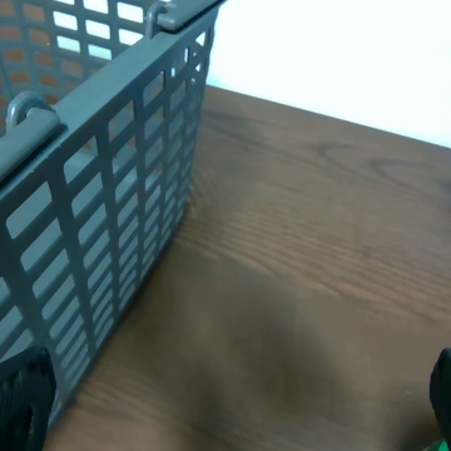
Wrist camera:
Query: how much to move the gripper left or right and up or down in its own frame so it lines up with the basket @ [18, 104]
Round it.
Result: Shift 7 cm to the left and 5 cm up.
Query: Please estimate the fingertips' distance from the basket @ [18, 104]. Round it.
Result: 11 cm, roughly.
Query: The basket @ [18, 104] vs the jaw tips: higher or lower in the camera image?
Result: The basket @ [18, 104] is higher in the camera image.
